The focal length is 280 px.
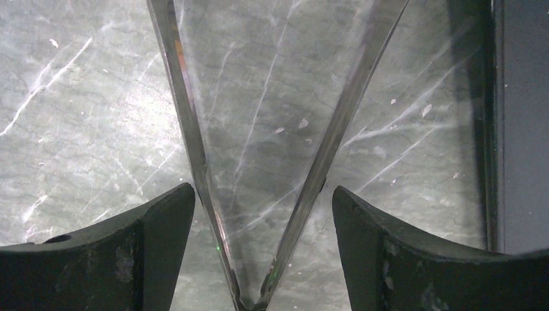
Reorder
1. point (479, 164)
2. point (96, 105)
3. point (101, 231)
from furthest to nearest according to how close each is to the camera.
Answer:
point (479, 164), point (96, 105), point (101, 231)

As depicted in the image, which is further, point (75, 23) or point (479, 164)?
point (479, 164)

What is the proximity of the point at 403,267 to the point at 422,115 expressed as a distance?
10.9 centimetres

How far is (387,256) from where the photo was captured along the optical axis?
7.7 cm

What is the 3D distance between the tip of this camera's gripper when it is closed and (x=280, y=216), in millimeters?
36

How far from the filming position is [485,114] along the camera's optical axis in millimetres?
153

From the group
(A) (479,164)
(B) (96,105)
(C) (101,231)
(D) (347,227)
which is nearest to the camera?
(C) (101,231)

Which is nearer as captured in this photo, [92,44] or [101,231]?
[101,231]

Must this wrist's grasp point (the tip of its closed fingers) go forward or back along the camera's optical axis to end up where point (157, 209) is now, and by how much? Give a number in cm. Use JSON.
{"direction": "back", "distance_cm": 4.4}

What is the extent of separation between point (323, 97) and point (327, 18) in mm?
37

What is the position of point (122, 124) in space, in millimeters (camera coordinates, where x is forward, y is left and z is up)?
(148, 81, 17)

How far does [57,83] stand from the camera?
138mm

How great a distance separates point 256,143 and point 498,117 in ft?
0.436

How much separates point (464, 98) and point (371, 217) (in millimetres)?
99

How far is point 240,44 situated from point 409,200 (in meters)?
0.136

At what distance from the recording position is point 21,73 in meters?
0.136

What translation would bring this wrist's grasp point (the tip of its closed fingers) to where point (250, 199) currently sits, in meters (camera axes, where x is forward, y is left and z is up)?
(0.021, 0.008, -0.008)

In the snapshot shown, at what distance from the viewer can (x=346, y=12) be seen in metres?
0.129

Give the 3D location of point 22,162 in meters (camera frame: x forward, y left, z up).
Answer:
(0.155, 0.141, -0.003)

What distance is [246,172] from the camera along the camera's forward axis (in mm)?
163

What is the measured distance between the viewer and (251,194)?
0.169 metres

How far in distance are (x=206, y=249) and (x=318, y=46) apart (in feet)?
0.467

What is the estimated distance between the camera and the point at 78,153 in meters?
0.154

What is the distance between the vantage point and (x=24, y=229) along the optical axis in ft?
0.572

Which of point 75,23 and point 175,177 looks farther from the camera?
point 175,177

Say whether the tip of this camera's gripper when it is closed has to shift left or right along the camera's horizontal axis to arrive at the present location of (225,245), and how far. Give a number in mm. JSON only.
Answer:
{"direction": "left", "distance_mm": 26}

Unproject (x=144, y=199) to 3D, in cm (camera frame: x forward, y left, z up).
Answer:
(16.8, 7.8, -2.5)
